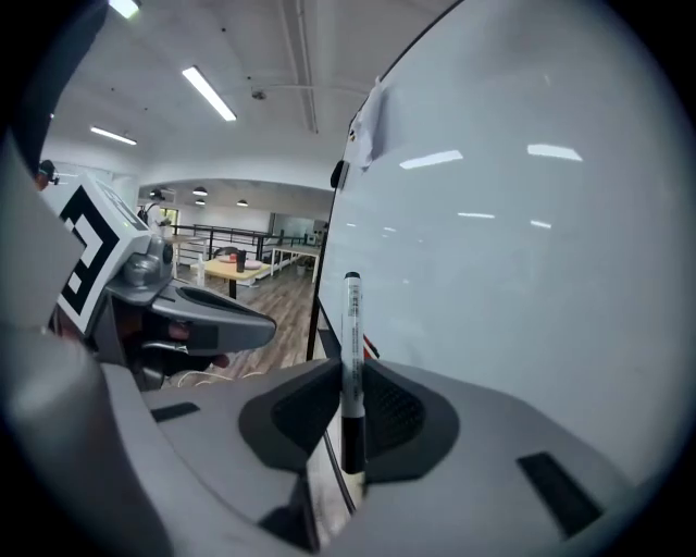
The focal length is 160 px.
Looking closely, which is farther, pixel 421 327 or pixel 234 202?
pixel 234 202

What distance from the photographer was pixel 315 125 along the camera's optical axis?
8.149ft

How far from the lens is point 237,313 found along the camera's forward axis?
0.113m

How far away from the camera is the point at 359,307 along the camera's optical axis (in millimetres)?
124

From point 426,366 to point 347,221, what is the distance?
0.442 metres

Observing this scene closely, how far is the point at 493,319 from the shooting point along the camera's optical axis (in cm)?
11.4

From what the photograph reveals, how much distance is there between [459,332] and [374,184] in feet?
1.120

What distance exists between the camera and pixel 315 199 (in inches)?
165.48

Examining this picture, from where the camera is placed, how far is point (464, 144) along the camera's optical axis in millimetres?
137

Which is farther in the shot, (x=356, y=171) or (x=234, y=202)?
(x=234, y=202)

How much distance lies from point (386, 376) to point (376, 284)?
9.00 inches

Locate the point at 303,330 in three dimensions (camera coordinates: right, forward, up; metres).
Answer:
(-0.591, 2.024, -0.670)

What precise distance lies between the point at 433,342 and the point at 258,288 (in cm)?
332.5

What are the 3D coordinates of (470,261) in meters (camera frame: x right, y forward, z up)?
(0.119, 0.141, 0.016)

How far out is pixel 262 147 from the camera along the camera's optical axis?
2548mm

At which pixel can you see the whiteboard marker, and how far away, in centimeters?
(351,325), 11.8 centimeters

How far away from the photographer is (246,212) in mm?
4034

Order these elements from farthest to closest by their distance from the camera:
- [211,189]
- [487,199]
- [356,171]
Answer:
1. [211,189]
2. [356,171]
3. [487,199]
